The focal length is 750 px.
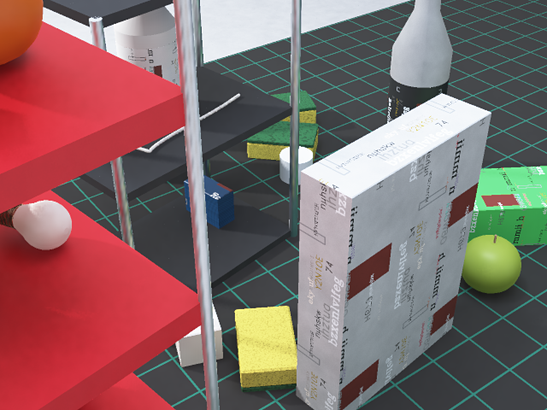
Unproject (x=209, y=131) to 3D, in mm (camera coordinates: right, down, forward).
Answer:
(-68, -78, 801)

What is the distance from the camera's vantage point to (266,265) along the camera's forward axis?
906mm

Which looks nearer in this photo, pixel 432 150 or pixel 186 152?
pixel 186 152

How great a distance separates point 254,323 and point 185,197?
0.812ft

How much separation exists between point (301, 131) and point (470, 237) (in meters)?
0.307

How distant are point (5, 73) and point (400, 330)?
0.470 meters

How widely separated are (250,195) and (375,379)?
0.372 metres

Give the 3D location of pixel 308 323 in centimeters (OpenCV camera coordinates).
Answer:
(3.1, 10.6, 67.3)

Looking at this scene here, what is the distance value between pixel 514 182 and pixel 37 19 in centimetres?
71.5

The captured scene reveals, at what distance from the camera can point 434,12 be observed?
3.032 feet

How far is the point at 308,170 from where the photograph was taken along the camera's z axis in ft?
1.933

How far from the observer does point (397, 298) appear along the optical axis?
0.687 metres

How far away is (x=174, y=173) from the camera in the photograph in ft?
2.444

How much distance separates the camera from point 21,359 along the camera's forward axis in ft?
1.308

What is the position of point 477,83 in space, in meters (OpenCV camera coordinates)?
(0.350, -0.209, 1.300)

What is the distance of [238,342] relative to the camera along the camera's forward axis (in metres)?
0.761

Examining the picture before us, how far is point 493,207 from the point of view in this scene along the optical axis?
90.3cm

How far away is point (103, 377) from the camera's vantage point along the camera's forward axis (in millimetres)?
398

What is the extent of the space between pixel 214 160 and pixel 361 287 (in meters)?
0.516
